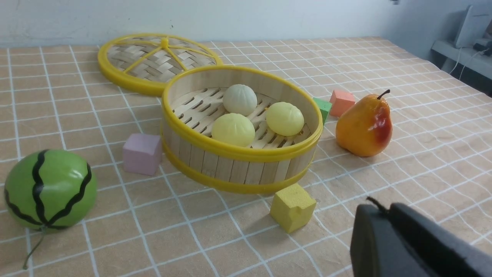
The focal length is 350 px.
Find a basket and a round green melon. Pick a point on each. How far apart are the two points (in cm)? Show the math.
Basket: at (258, 168), depth ≈ 40.6 cm
Round green melon: at (50, 189), depth ≈ 29.3 cm
Difference in the image plane ≈ 17.9 cm
Depth difference = 40.6 - 29.3 = 11.3 cm
Straight-line distance = √(difference in the image plane² + depth difference²) = √(17.9² + 11.3²) = 21.2 cm
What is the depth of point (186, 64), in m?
0.612
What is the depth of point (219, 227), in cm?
37.5
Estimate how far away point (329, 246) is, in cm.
38.6
